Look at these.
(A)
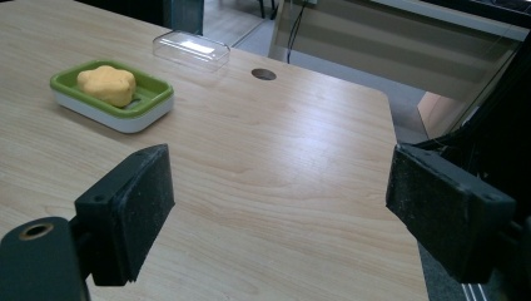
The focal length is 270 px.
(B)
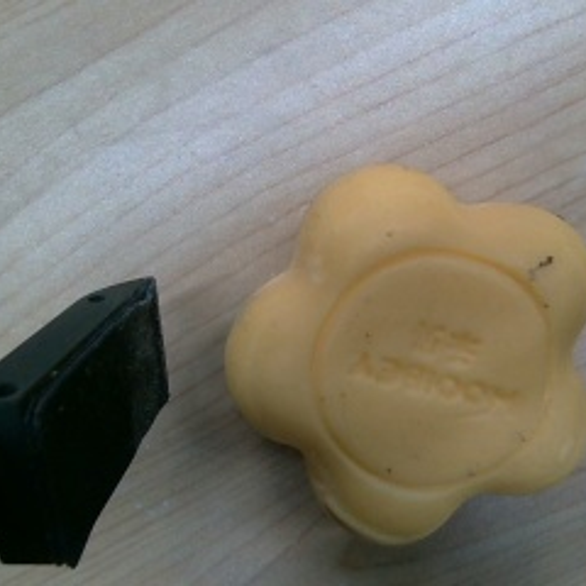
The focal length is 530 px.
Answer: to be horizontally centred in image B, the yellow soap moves left.
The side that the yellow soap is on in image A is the left.
